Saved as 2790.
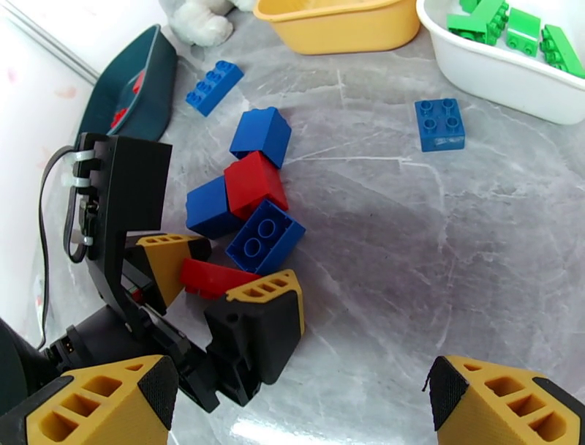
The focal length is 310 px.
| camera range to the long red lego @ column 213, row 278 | 200 millimeters |
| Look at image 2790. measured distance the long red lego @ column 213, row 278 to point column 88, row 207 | 100 millimeters |
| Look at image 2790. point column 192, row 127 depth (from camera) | 314 millimeters |
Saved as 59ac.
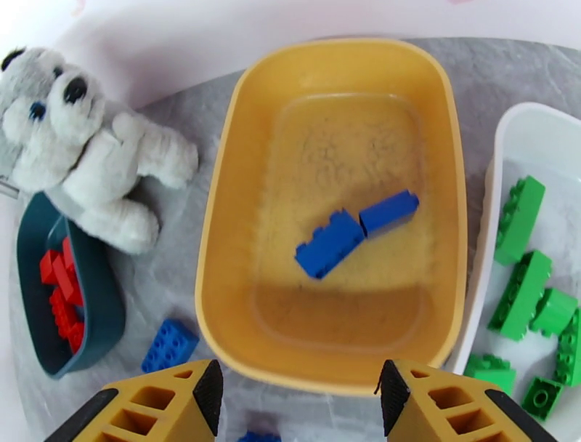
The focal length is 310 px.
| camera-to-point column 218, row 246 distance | 204 millimeters |
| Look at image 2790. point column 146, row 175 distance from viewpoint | 122 millimeters |
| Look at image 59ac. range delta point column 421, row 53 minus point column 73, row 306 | -114 millimeters |
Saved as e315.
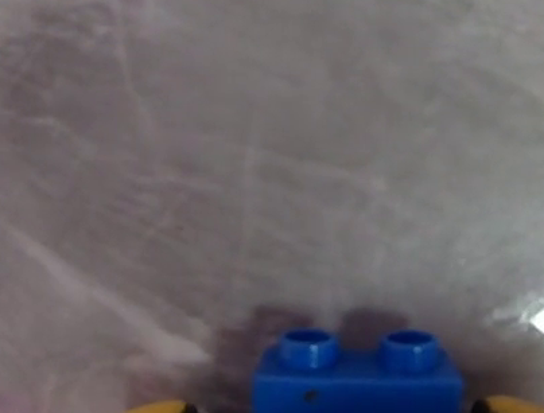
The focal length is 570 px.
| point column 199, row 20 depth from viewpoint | 94 millimeters |
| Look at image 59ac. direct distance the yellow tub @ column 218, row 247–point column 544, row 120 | 259 millimeters |
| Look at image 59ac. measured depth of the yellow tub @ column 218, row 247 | 204 millimeters |
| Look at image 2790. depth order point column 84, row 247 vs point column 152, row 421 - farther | point column 84, row 247 |
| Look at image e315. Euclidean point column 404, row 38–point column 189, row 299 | 58 millimeters |
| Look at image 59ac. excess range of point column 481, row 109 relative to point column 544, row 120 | 72 millimeters |
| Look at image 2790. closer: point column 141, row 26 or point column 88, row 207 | point column 88, row 207 |
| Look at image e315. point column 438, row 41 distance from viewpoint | 89 millimeters |
